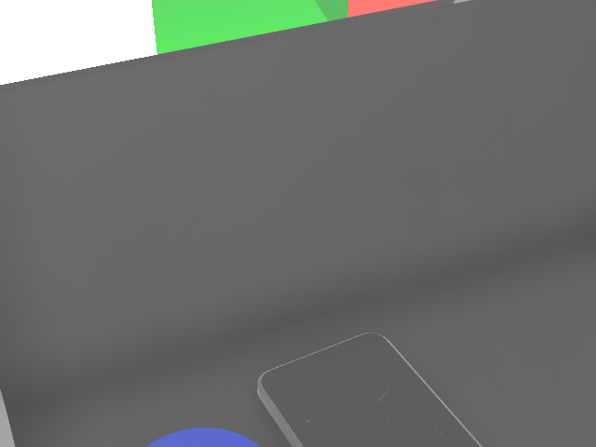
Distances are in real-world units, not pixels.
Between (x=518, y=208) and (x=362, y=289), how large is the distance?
99mm

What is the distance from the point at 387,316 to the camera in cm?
50.6

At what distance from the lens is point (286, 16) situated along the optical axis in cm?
272.6

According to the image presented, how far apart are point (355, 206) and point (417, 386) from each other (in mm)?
94

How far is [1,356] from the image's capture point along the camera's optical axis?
17.10 inches

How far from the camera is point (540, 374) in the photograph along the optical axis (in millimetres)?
470

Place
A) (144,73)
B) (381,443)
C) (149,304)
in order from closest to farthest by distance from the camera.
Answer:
1. (144,73)
2. (381,443)
3. (149,304)

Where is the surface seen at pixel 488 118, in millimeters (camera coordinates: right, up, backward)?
(96, 53, -475)

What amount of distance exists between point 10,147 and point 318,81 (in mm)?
136

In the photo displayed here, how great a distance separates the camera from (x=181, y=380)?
469 mm

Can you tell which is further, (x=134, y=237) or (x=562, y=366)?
(x=562, y=366)

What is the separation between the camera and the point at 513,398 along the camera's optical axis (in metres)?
0.458

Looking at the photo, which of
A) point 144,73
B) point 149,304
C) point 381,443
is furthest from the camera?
point 149,304

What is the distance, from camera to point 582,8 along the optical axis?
0.460 m

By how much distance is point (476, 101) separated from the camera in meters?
0.465

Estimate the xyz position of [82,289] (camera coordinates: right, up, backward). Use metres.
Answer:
(-0.099, -0.030, -0.432)

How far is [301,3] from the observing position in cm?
279.9

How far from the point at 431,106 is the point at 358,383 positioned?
13.9 cm

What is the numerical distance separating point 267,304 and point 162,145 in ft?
0.386

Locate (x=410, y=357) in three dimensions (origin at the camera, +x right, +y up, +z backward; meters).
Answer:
(0.057, -0.068, -0.481)

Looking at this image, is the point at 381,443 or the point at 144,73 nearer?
the point at 144,73

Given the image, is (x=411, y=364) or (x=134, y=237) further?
(x=411, y=364)

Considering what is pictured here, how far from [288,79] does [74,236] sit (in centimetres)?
11.7
